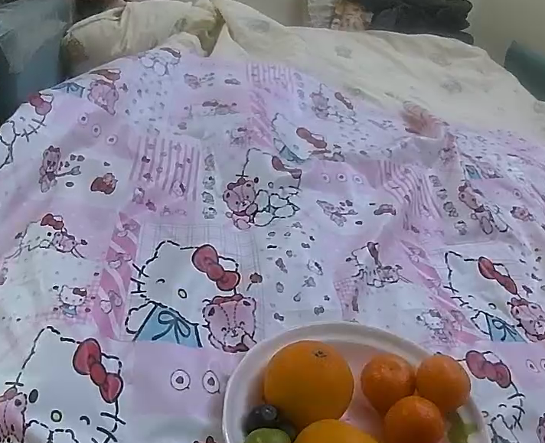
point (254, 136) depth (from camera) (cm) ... 61.7
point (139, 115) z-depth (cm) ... 59.8
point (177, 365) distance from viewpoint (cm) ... 32.0
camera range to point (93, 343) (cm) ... 30.6
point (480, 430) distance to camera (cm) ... 30.4
